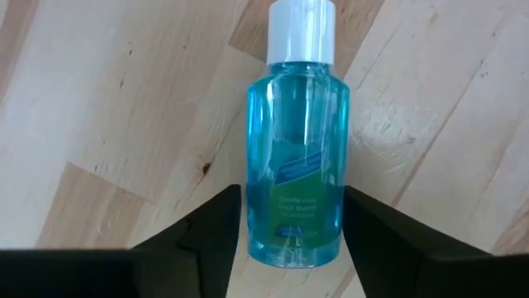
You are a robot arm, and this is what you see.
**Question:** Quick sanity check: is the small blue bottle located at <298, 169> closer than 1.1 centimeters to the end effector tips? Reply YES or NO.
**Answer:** NO

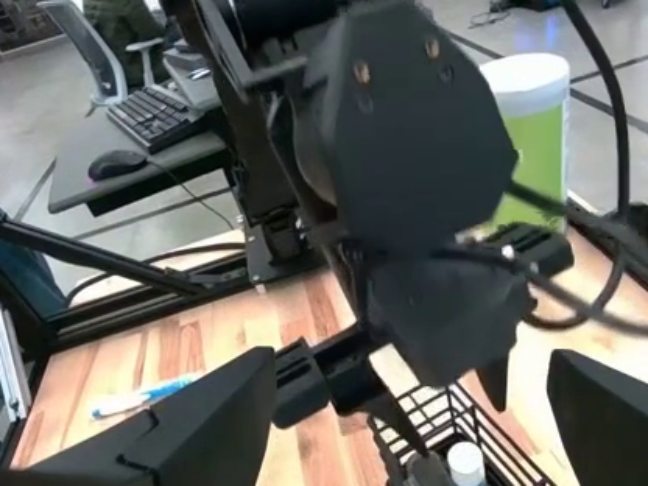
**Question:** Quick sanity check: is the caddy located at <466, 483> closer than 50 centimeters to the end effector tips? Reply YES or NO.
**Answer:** YES

